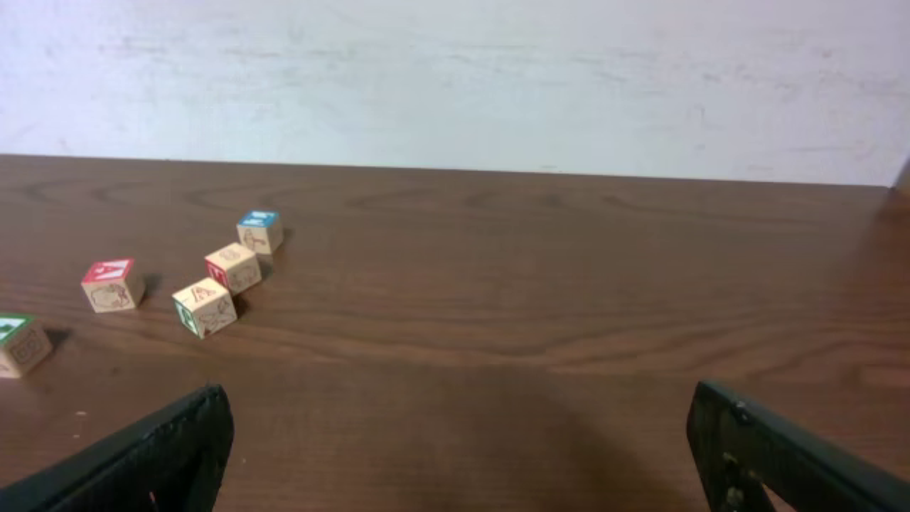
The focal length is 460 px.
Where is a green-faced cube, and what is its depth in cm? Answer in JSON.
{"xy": [26, 347], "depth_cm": 30.8}
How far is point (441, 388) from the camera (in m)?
0.312
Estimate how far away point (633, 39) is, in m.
0.509
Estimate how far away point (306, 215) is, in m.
0.502
